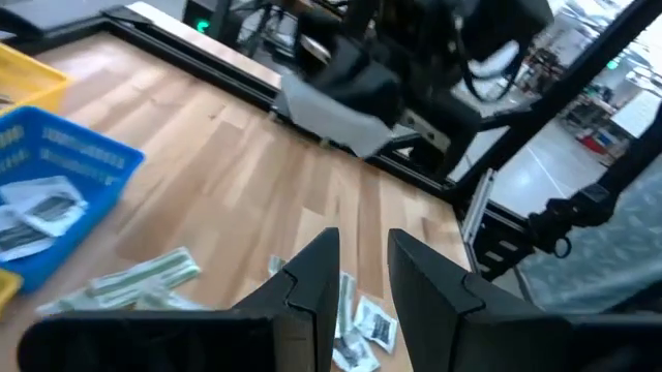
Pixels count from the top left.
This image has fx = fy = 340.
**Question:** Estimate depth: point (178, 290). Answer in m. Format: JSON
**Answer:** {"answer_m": 0.314}

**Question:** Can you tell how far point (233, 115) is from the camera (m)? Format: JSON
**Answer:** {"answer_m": 0.562}

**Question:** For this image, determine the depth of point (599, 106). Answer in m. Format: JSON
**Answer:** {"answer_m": 4.328}

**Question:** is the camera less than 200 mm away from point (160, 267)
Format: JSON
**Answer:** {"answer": false}

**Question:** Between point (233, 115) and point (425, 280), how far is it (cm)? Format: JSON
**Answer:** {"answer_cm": 54.4}

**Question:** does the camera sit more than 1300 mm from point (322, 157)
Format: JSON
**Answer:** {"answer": false}

